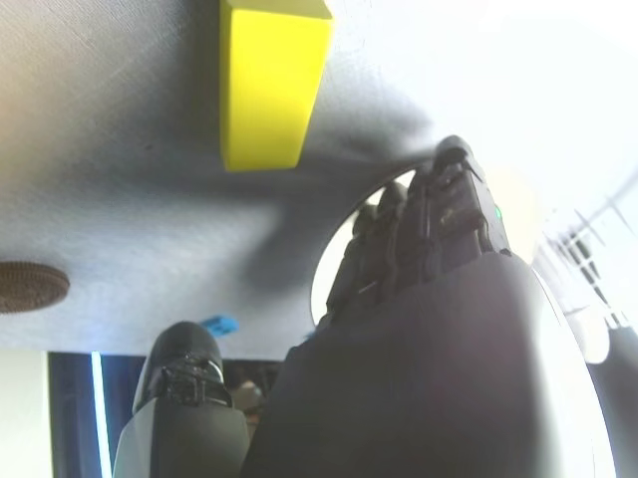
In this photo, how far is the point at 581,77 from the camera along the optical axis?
0.189 m

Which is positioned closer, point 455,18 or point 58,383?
point 455,18

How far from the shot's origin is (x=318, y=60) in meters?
0.098

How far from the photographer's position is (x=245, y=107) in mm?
103

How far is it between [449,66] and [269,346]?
46.4 cm

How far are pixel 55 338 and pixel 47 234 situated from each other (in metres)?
0.140

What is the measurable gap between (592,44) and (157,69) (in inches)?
8.06

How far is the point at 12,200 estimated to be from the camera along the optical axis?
4.64 inches

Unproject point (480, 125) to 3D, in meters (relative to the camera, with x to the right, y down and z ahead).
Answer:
(0.083, -0.076, 0.195)

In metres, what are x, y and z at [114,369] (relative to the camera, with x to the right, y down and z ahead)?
(-0.378, 0.192, 0.541)

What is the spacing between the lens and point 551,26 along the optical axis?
0.470 ft

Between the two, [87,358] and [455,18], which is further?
[87,358]

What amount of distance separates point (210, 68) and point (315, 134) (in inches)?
2.14

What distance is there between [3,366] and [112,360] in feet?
0.476

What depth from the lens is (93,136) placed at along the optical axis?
0.108m

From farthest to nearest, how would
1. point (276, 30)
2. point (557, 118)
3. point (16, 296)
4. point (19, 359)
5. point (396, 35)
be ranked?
point (19, 359)
point (557, 118)
point (16, 296)
point (396, 35)
point (276, 30)

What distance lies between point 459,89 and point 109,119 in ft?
0.480

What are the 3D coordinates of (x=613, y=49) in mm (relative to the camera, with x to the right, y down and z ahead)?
(151, -114, 177)

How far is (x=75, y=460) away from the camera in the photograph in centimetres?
42.4

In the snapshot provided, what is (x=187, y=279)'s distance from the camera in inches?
8.93

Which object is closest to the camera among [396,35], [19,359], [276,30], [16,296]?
[276,30]

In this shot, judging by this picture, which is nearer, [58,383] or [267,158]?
[267,158]

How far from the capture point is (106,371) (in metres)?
0.529
